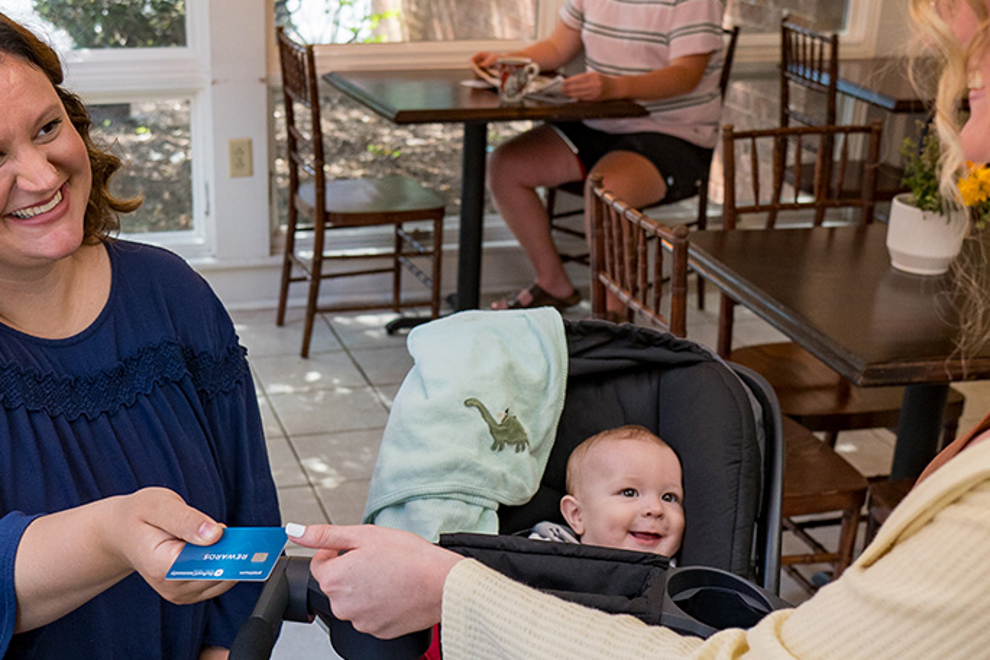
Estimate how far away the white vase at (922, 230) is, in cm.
268.2
